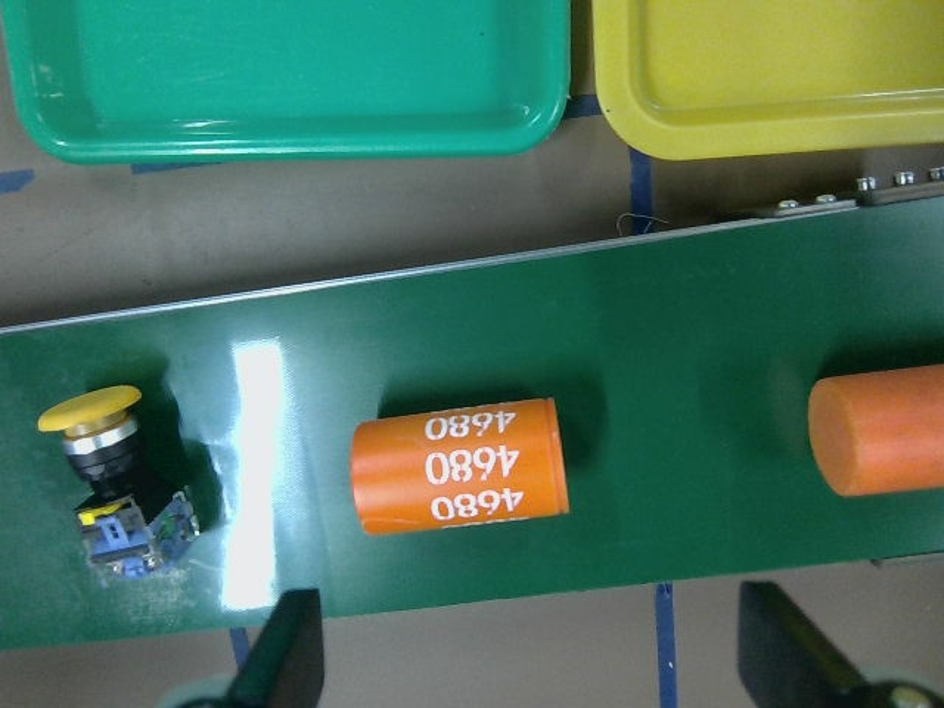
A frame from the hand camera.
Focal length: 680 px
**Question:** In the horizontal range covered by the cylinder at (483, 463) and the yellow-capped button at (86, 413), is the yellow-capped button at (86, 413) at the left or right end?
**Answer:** left

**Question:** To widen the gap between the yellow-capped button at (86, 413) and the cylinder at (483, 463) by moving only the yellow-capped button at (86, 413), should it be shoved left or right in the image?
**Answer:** left

